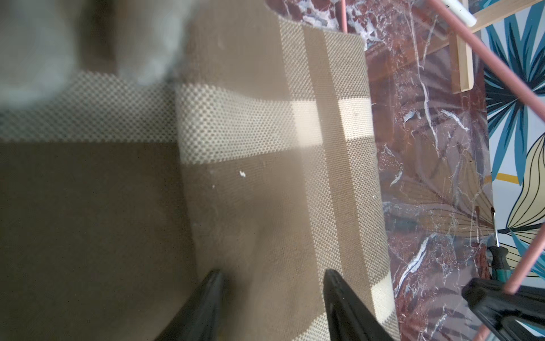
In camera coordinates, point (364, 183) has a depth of 16.2 cm.
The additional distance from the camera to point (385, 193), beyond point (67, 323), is 14.3 cm.
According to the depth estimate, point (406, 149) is 25.4 cm from the camera.
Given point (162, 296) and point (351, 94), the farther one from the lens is point (351, 94).
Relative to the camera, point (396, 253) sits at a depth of 23.1 cm.
